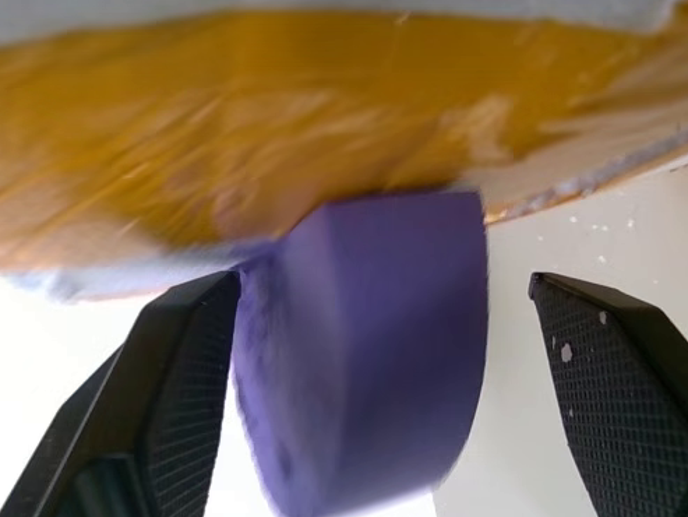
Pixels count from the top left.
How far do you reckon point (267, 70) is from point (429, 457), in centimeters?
About 6.5 cm.
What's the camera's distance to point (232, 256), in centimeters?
About 10.2 cm.
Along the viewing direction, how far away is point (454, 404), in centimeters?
About 8.8 cm.
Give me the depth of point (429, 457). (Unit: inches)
About 3.5 in.
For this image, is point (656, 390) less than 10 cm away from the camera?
Yes.
